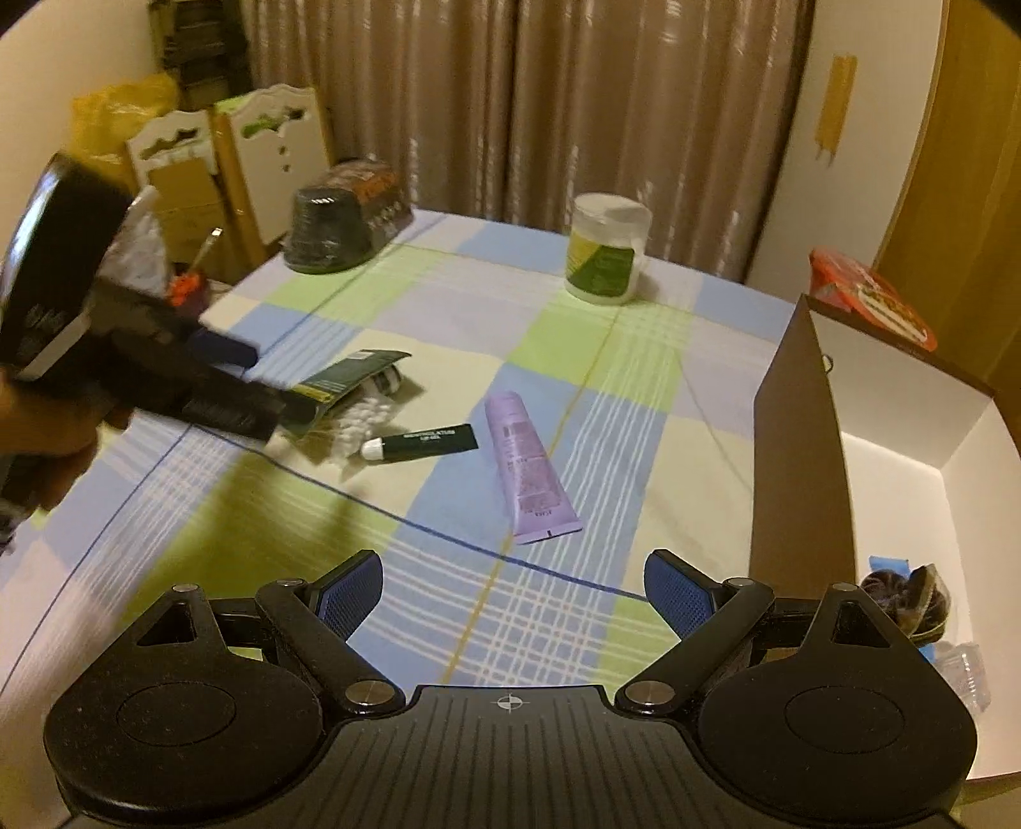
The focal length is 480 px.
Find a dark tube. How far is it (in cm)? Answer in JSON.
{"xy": [425, 442], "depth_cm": 33.6}
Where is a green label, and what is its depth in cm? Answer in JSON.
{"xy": [607, 256], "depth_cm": 44.1}
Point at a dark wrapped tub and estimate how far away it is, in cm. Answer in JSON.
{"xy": [345, 214], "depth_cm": 47.9}
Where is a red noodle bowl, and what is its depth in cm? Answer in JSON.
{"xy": [868, 297], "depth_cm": 38.4}
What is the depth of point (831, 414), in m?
0.218
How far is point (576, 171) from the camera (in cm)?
129.1
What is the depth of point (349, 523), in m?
0.297
